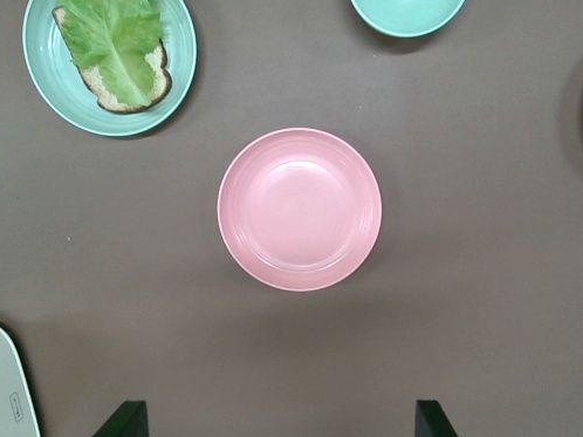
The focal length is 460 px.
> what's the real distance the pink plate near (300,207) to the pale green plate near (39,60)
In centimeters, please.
35
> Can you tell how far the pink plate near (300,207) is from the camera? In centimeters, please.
57
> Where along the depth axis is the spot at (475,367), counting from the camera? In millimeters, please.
581
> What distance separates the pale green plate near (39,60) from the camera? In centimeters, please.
55
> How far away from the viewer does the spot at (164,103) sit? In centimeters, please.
56
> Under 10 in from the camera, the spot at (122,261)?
No.
